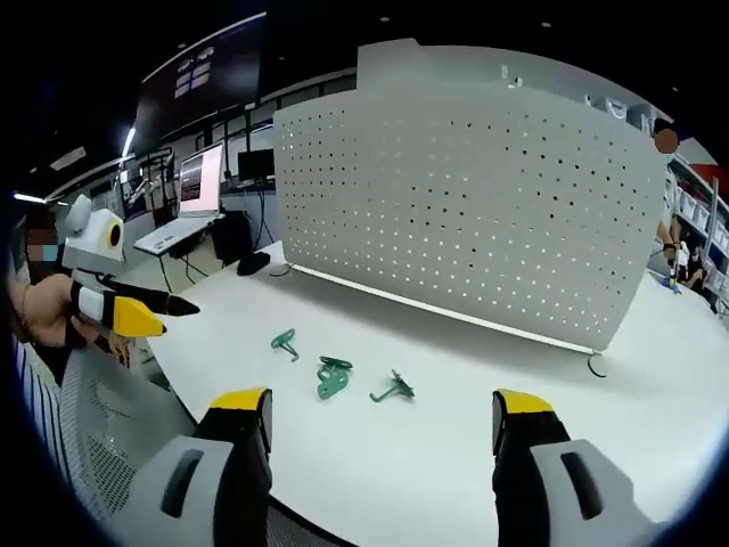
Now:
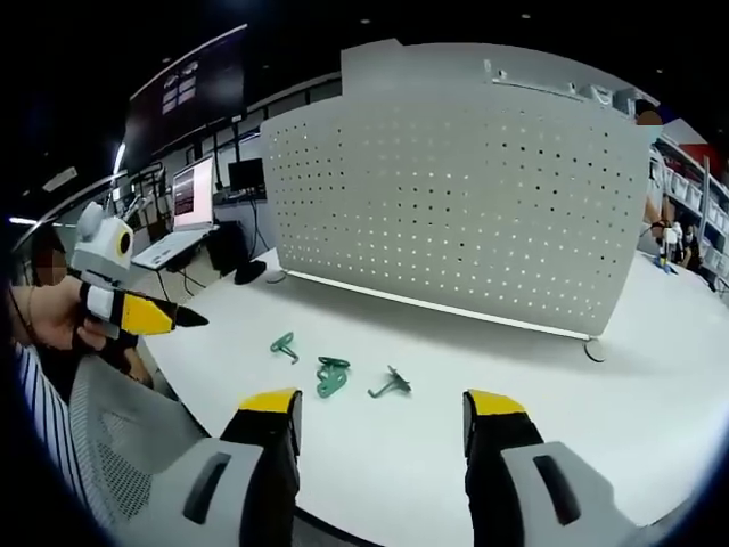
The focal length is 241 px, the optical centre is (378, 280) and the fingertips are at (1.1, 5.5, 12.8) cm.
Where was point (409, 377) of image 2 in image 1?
[412, 382]
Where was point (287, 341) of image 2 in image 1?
[288, 337]
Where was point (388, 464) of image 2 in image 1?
[388, 471]
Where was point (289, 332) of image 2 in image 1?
[291, 328]
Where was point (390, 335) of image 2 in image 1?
[394, 338]
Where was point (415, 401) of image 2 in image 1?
[417, 407]
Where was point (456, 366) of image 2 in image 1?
[460, 373]
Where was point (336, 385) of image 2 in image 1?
[337, 387]
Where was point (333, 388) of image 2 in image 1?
[334, 389]
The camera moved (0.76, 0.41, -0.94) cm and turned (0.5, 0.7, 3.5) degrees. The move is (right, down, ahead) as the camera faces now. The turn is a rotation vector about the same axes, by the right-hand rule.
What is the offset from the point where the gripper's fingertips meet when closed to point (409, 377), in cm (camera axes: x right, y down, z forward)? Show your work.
Match in image 1: (412, 382)
Lens distortion: small
Corrected for the turn = (412, 382) rotated by (-0.5, -0.7, -3.5) degrees = (415, 382)
Shift in x = 415 - 409 = 6 px, too small to triangulate
Depth by eye ≈ 29.5 cm
Right of the camera ≈ 3.9 cm
Down from the camera ≈ 12.7 cm
From the fingertips = (right, down, depth) - fingertips = (3.9, 12.7, 29.5) - (1.1, 5.5, 12.8) = (2.8, 7.2, 16.7) cm
Between the fingers? no
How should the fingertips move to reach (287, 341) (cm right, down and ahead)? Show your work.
Match in image 1: (288, 337)
Lens distortion: small
Corrected for the turn = (288, 337) rotated by (-0.5, -0.7, -3.5) degrees = (288, 345)
Shift in y = 345 - 341 = 4 px, too small to triangulate
Depth by eye ≈ 34.7 cm
Right of the camera ≈ -14.2 cm
Down from the camera ≈ 9.5 cm
From the fingertips = (right, down, depth) - fingertips = (-14.2, 9.5, 34.7) - (1.1, 5.5, 12.8) = (-15.3, 4.0, 21.9) cm
Between the fingers? no
